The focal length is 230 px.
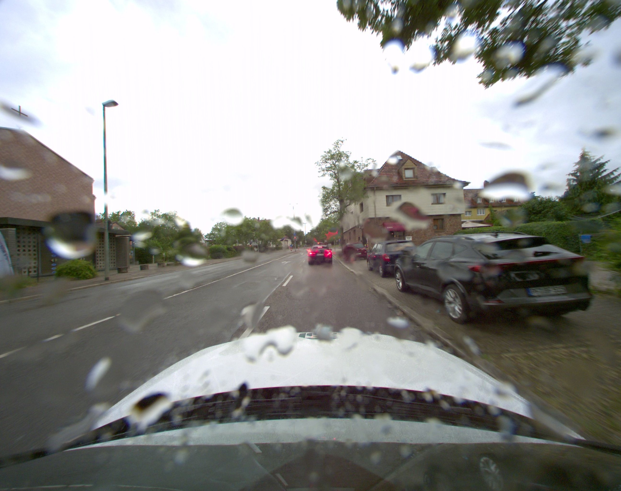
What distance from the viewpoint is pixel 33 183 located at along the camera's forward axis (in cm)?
2015

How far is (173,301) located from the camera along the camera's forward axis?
21.2ft

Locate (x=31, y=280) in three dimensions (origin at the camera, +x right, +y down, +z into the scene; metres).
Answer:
(-14.64, 1.84, 11.98)

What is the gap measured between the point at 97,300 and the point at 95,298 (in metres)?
0.37

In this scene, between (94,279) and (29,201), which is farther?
(29,201)

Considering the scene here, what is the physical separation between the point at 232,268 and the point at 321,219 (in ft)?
40.6

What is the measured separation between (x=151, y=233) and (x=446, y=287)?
6212 centimetres

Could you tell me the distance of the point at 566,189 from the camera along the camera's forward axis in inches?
951

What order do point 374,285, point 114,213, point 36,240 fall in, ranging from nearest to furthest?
point 374,285 → point 36,240 → point 114,213

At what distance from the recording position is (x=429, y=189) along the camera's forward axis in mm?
23383

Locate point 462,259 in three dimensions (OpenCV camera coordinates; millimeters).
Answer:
(2458, 246, 3858)

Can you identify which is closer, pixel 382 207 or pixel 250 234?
pixel 382 207

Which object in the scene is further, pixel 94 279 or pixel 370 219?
pixel 370 219

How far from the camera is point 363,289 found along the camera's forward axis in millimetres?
7611

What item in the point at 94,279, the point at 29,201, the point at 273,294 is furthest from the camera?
the point at 29,201

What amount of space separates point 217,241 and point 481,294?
72046 mm

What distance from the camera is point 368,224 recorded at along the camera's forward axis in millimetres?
23674

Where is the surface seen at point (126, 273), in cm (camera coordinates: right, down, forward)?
(-1315, 206, 1623)

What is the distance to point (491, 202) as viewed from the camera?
162ft

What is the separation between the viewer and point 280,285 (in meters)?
8.61

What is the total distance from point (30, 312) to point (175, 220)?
240 ft

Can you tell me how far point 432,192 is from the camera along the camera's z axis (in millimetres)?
23403

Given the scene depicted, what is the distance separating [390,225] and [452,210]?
21.4 ft
